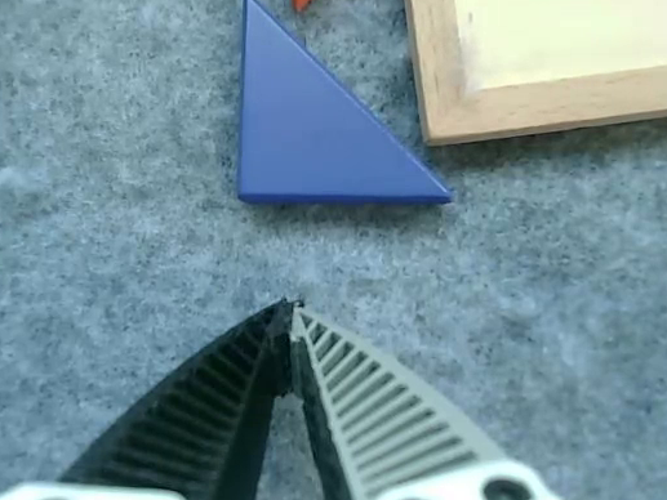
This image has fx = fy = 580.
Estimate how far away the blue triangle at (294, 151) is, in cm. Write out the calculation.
Physical size ≈ 3.3 cm
Edge pixels: (245, 200), (352, 94)
Apparent size = √((352 − 245)² + (200 − 94)²) = 151 px
Distance from the camera = focal length × physical size ÷ apparent size = 580 × 3.3 ÷ 151 = 12.7 cm
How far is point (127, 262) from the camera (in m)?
0.136
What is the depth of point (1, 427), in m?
0.134
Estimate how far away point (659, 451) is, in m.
0.128
